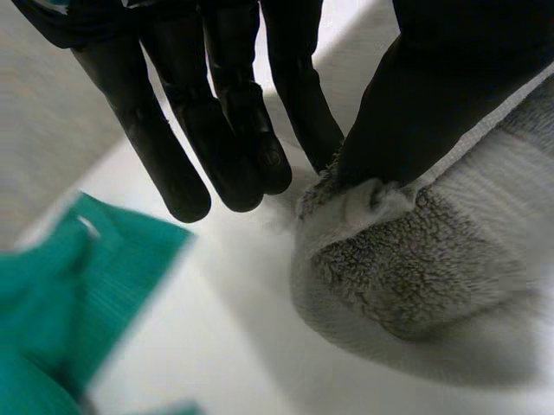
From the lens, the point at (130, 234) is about thirty-four centimetres away.
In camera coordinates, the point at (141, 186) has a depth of forty-three centimetres.
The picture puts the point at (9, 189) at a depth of fifty-four centimetres.
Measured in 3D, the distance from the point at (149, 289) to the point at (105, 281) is seven centimetres.
